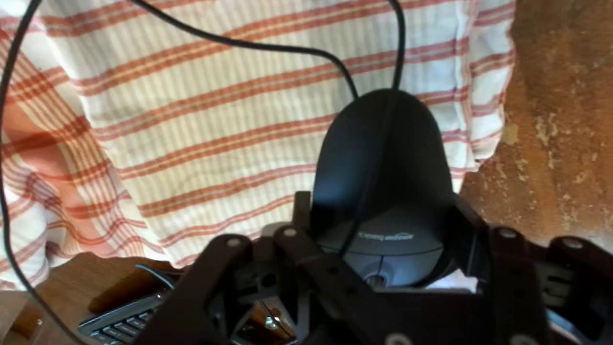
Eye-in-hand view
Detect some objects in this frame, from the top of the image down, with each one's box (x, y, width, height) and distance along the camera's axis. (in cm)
- striped cloth: [1, 0, 514, 284]; 20.6 cm
- black keyboard: [78, 289, 91, 56]; 34.5 cm

